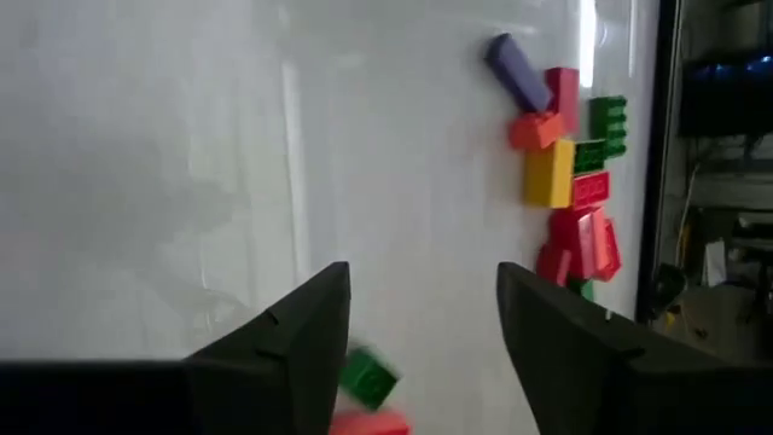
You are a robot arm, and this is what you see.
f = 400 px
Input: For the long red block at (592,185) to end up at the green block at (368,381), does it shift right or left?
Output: left
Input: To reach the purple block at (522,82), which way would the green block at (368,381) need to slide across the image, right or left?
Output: right
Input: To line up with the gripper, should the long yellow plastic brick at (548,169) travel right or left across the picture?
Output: left
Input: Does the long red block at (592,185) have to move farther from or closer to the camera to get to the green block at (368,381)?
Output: closer
